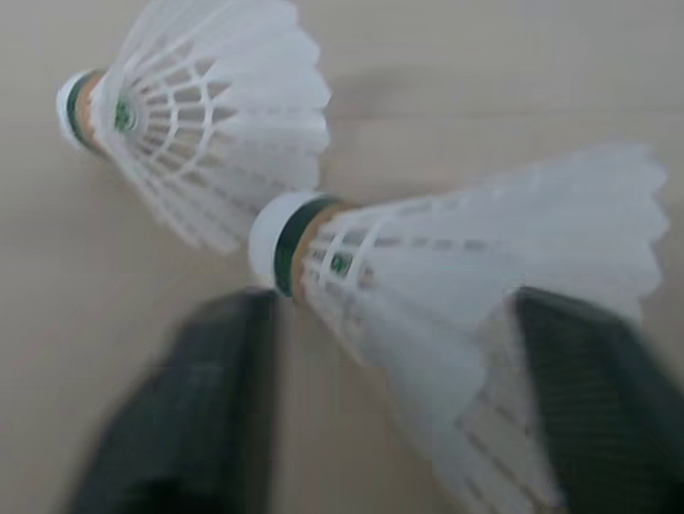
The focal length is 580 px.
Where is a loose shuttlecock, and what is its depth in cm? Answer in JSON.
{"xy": [201, 105], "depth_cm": 15.8}
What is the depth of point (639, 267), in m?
0.11
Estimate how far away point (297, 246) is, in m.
0.12
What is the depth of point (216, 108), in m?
0.16
